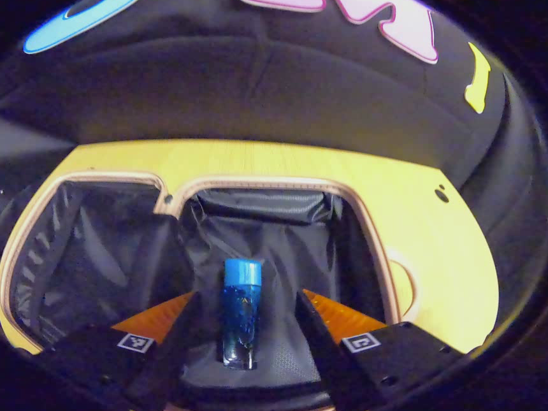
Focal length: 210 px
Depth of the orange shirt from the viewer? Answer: There isn't an orange shirt in this view.
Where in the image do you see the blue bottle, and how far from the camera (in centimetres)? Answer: (241, 315), 17.6 centimeters
